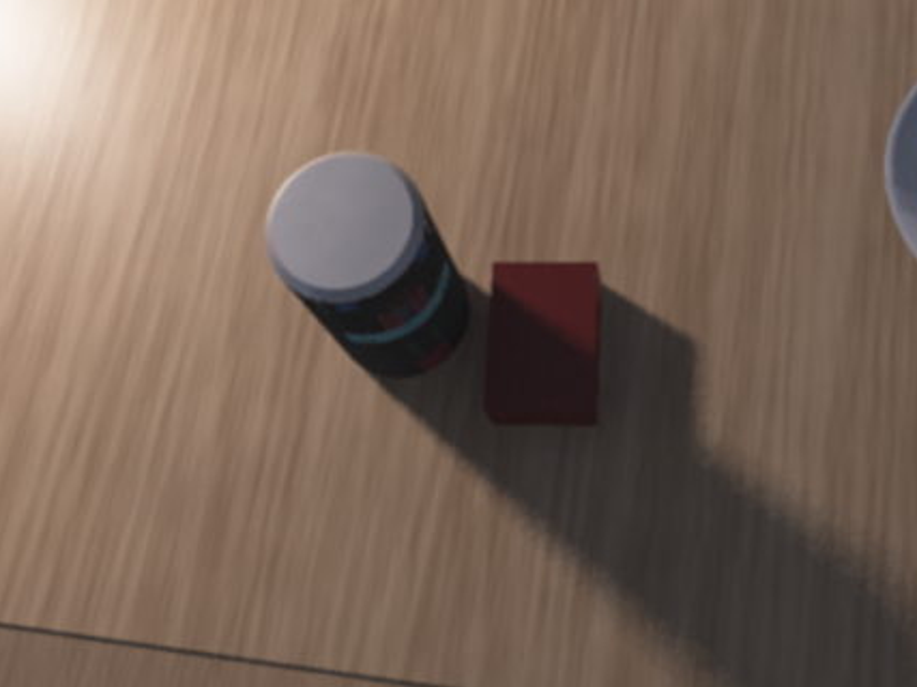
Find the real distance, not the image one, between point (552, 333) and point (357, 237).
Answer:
11.6 cm
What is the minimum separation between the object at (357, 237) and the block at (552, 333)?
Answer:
1.3 cm
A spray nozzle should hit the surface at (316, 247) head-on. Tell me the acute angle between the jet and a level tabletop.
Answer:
90°
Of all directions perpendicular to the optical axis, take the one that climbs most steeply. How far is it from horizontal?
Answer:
20°
